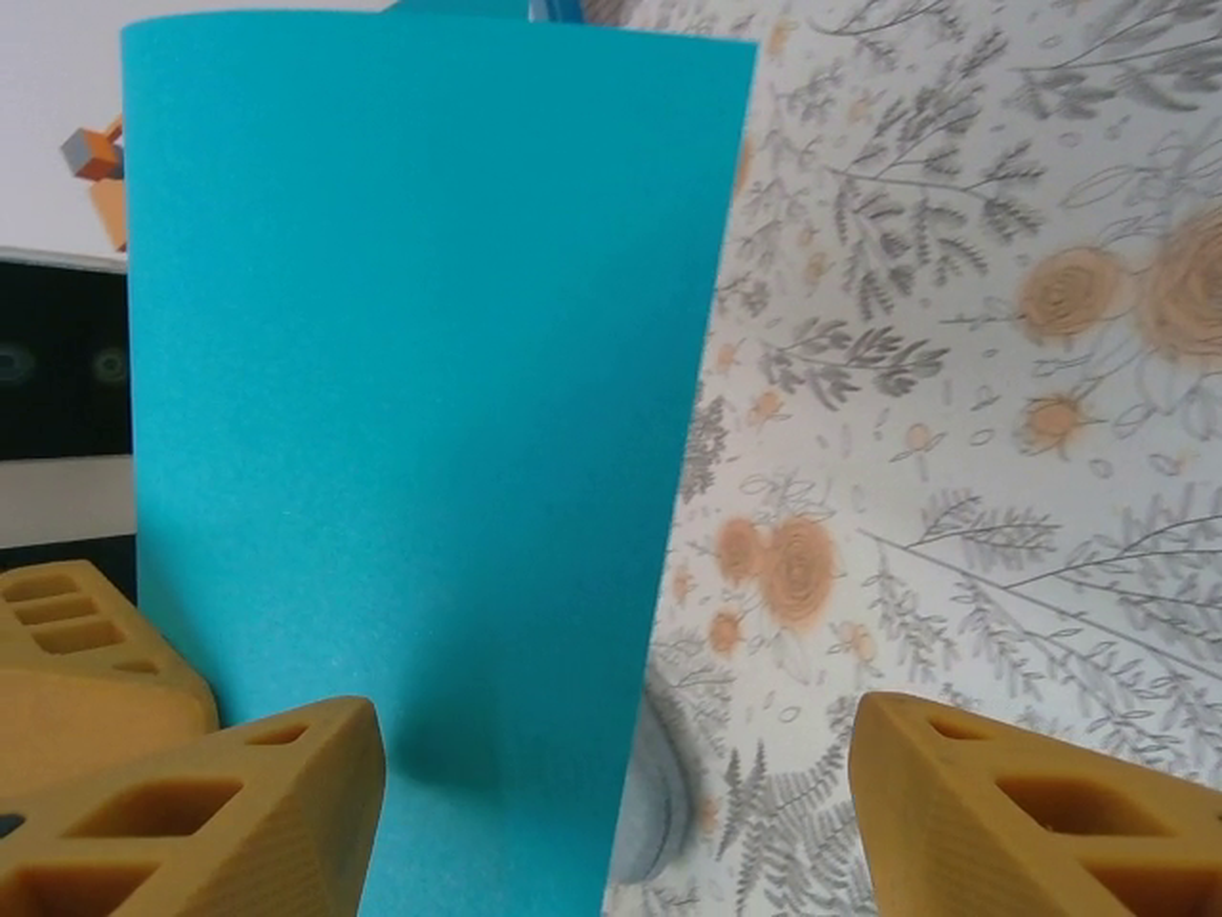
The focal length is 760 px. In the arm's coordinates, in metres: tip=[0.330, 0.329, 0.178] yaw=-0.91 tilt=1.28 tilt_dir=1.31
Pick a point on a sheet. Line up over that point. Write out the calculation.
Sheet: pixel (421, 440)
Where the gripper would land: (623, 731)
Gap right in the image ≈ 0.001 m
Gap up in the image ≈ 0.034 m
Image right, in the arm's axes = (cos(yaw), sin(yaw)) = (cos(-0.91), sin(-0.91)) = (0.614, -0.790)
Image up, in the arm's axes = (-sin(yaw), cos(yaw)) = (0.790, 0.614)
Move = gap right × image right + gap up × image up = 0.001 × (0.614, -0.790) + 0.034 × (0.790, 0.614) = (0.027, 0.020) m
Target = tip + move = (0.330, 0.329) + (0.027, 0.020) = (0.357, 0.349) m
Length of the move = √(0.027² + 0.020²) = 0.034 m
Lined up before moving (within 0.02 m)? 0.034 ≥ 0.02, so no
